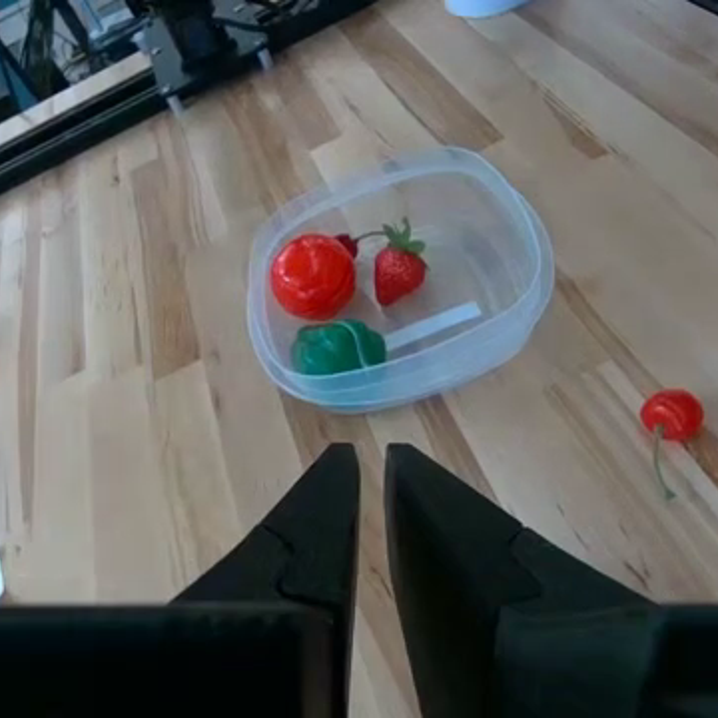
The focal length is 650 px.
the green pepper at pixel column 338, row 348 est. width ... 3 centimeters
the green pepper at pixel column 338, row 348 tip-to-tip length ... 5 centimeters
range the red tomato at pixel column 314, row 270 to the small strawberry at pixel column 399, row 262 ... 5 centimeters
